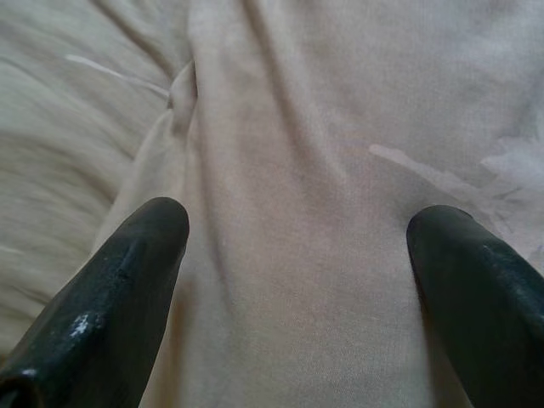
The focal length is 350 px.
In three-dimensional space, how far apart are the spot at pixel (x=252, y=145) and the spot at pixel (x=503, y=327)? That's roughly 89 mm.
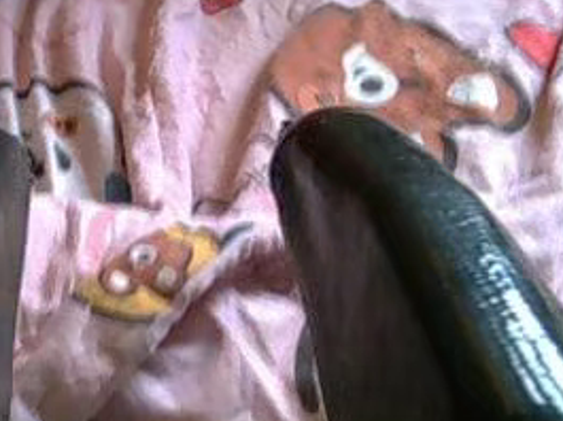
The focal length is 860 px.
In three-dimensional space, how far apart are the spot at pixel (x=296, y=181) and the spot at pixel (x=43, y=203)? That's roughly 367 mm.
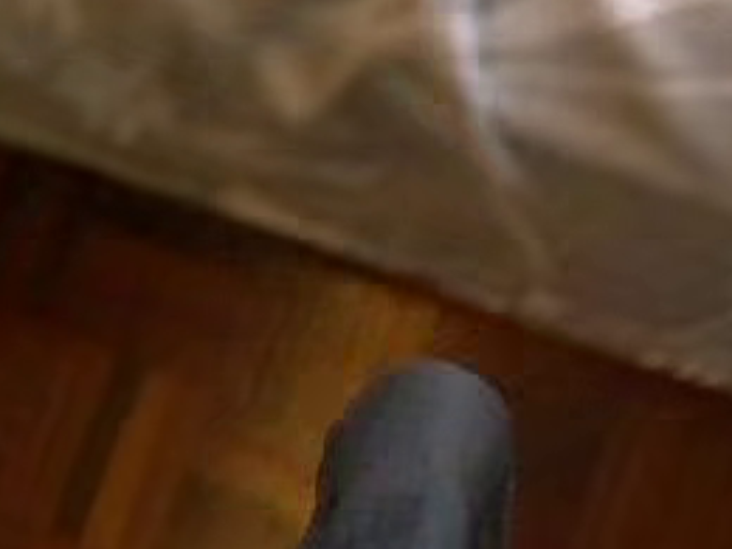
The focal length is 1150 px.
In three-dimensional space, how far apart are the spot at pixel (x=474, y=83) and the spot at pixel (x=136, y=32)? That's roughly 111 mm.
